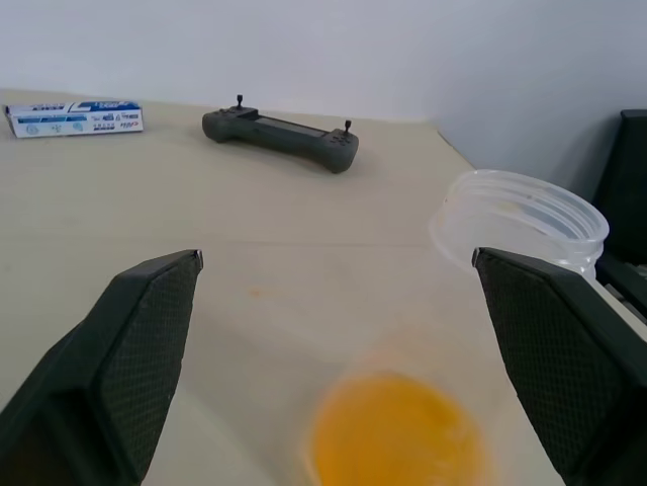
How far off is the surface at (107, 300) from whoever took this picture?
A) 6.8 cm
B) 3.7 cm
A
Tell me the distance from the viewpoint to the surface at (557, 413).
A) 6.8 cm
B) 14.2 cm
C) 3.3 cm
A
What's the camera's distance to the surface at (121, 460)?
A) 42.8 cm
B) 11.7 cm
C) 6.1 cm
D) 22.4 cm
C
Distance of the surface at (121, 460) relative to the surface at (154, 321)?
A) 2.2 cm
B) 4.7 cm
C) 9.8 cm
A
